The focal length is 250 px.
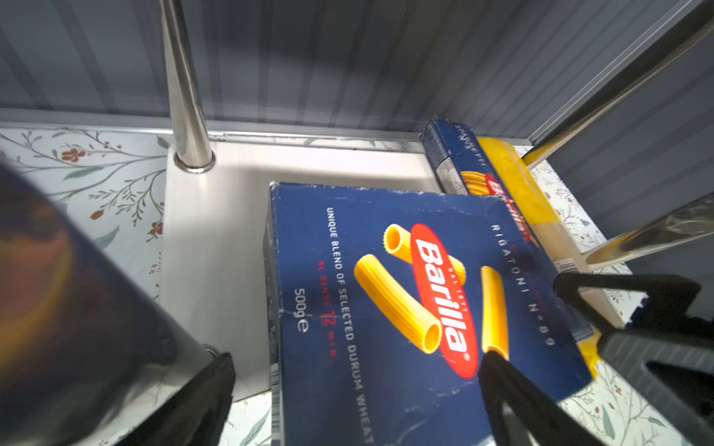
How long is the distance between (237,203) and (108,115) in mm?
232

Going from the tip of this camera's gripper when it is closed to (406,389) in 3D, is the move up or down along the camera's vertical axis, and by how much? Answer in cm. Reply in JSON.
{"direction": "down", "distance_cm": 2.4}

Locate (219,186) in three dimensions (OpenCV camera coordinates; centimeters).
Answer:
(-11.7, -2.9, 21.1)

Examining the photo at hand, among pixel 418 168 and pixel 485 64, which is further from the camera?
pixel 485 64

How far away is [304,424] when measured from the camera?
99 mm

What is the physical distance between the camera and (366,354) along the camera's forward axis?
12.1 cm

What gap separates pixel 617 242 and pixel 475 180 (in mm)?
207

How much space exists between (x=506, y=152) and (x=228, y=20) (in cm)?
38.2

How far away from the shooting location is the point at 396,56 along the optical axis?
360 millimetres

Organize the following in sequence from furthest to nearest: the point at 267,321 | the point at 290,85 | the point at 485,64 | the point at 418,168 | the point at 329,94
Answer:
the point at 485,64, the point at 329,94, the point at 290,85, the point at 418,168, the point at 267,321

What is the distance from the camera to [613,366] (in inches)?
4.70

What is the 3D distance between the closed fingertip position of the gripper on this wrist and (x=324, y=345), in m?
0.026

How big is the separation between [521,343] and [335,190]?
150 millimetres

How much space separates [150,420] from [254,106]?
367 mm

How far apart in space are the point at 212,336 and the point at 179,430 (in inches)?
4.25

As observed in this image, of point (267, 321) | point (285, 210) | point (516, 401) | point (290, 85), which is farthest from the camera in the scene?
point (290, 85)

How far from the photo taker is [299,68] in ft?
1.088

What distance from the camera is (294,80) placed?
1.122ft

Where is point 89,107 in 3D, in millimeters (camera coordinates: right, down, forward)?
(-311, -125, 290)

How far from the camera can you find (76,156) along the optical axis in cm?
24.4

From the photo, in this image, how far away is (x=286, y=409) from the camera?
0.099m

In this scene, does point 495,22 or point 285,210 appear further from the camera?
point 495,22

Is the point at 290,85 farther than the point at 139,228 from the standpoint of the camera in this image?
Yes

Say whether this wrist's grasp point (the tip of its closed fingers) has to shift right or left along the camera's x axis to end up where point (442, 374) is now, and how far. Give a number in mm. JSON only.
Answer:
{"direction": "right", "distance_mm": 45}

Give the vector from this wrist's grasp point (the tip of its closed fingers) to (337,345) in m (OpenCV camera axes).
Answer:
(-0.009, 0.003, 0.023)

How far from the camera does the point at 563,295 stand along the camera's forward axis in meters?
0.197

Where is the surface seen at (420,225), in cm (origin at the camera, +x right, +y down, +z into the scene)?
(4.3, 0.2, 17.3)
